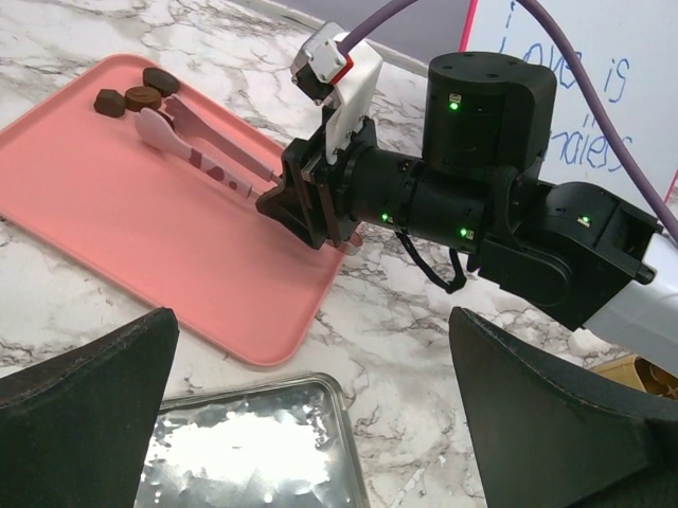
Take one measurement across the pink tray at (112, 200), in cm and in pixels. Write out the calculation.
Physical size: about 31.0 cm
Opposite edges: (29, 111), (327, 289)
Apparent size = sqrt((327 - 29)^2 + (289 - 111)^2) = 347 px
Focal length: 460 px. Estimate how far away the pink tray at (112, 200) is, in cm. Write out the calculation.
Depth = focal length * physical size / apparent size = 460 * 31.0 / 347 = 41.1 cm
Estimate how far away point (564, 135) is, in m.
0.547
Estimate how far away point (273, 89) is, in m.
0.545
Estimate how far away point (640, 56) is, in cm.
54.3
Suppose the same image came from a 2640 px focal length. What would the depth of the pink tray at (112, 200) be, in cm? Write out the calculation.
Depth = focal length * physical size / apparent size = 2640 * 31.0 / 347 = 235.9 cm
